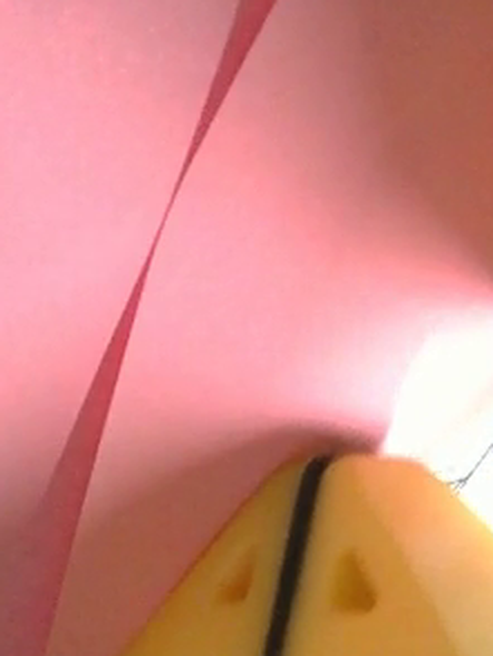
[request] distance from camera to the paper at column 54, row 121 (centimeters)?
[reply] about 5.9 cm
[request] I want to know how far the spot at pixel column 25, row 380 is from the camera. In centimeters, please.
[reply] about 7.0 cm
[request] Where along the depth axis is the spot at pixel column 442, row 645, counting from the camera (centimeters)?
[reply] about 6.8 cm
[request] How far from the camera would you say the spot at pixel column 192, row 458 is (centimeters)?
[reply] about 8.2 cm
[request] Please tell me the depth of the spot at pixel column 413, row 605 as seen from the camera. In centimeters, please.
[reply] about 7.1 cm
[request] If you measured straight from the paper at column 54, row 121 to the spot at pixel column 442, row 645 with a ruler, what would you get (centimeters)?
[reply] about 4.9 cm
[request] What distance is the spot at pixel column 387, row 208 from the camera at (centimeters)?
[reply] about 7.6 cm
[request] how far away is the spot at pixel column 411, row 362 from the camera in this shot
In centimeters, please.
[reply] about 8.8 cm
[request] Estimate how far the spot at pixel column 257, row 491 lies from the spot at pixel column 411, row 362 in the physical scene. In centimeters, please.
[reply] about 2.0 cm
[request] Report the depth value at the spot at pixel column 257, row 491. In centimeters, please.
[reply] about 8.9 cm
